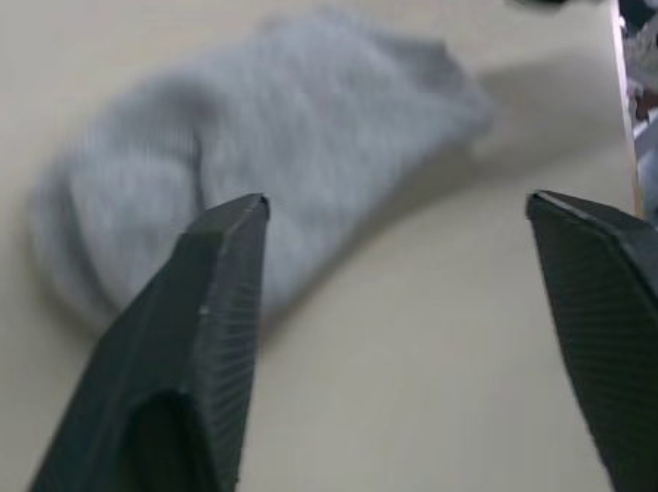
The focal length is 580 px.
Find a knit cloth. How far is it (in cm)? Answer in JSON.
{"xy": [314, 113], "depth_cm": 19.3}
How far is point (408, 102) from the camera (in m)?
0.222
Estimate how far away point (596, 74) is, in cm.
35.7
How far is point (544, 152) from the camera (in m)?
0.272
